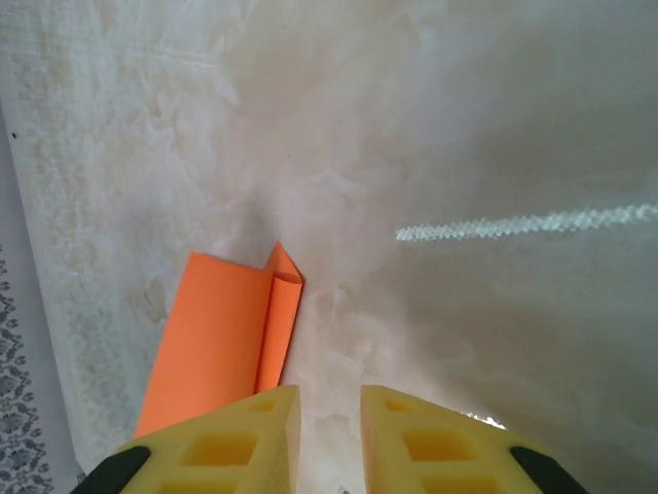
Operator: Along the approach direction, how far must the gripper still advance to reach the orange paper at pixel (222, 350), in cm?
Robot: Still 3.6 centimetres.
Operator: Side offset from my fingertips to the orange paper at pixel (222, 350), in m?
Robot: For the orange paper at pixel (222, 350): 0.035 metres left.
